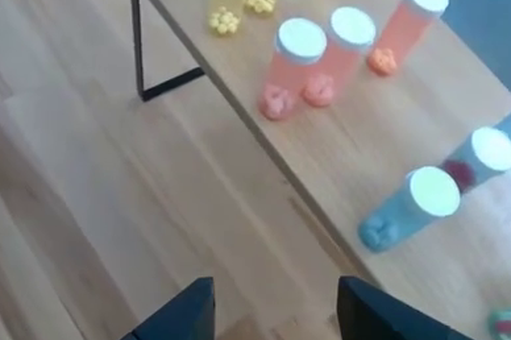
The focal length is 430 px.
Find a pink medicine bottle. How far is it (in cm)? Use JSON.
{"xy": [300, 37], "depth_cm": 22.3}
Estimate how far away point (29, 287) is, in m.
0.347
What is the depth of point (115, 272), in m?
0.365
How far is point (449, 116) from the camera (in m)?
0.307
